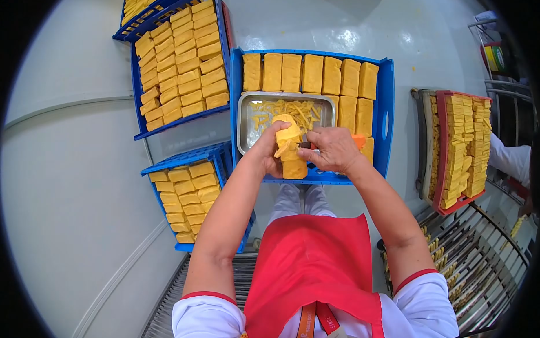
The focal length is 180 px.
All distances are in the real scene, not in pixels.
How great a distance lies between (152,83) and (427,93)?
62.85 inches

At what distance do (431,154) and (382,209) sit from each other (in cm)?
95.7

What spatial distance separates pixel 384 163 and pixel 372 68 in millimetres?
344

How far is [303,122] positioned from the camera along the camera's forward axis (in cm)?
56.3

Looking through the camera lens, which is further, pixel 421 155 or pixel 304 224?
pixel 421 155

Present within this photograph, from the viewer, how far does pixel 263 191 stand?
3.733ft

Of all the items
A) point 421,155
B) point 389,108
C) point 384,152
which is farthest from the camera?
point 421,155

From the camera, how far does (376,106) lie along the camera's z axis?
563mm

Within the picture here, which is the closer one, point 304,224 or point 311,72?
point 311,72

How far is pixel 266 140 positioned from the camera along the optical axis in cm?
37.2

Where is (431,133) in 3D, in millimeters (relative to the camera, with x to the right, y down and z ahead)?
(984, -222, 737)

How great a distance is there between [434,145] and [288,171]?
1047 mm

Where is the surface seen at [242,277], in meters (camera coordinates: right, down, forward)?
(-0.182, 0.703, 0.999)

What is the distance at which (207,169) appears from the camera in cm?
80.2

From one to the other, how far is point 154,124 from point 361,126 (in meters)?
1.01

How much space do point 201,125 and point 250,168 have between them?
845 millimetres

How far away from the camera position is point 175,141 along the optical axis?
1.08m

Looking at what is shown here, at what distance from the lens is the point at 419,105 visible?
0.77 metres

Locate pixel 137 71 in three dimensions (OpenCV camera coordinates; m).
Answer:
(-0.799, -0.590, 0.724)

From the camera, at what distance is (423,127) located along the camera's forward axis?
2.599 feet

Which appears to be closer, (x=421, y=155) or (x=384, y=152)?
(x=384, y=152)

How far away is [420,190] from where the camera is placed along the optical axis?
3.014ft

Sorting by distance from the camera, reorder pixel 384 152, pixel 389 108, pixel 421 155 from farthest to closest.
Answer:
pixel 421 155 → pixel 384 152 → pixel 389 108
